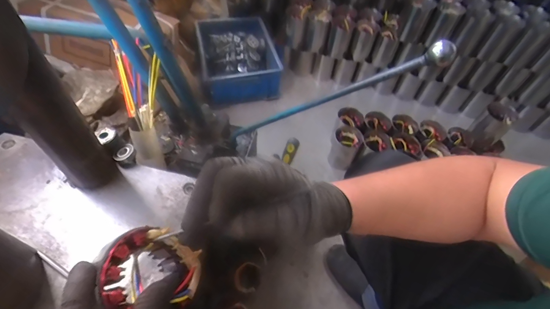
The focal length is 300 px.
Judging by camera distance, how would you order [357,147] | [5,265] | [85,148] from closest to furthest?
[5,265] < [85,148] < [357,147]

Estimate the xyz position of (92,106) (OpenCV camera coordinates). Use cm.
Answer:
(-37.5, -9.9, 62.0)

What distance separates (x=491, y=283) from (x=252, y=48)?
3.716ft

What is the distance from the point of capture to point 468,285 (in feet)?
1.344

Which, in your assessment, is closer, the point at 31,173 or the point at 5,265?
the point at 5,265

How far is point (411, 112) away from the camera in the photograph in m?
1.312

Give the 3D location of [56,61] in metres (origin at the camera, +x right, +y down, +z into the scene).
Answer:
(-0.630, -0.268, 0.871)

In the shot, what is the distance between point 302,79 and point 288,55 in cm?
12.0

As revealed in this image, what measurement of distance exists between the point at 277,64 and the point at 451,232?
3.083ft

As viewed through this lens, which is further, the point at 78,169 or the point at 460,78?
the point at 460,78

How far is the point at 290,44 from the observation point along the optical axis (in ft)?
4.199

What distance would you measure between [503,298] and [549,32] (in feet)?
3.491

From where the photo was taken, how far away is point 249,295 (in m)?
0.767

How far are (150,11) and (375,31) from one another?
1105 mm

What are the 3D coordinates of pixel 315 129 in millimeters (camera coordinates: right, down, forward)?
(154, -96, 1161)

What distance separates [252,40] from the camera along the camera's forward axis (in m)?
1.277

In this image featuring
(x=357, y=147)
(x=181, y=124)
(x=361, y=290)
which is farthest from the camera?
(x=357, y=147)

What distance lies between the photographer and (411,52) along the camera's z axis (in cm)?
107.8

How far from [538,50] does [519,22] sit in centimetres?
11.4

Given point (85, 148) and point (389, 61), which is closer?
point (85, 148)

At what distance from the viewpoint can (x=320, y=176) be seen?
1.033 meters

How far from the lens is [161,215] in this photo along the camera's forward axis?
455 millimetres

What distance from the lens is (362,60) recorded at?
1.219 m
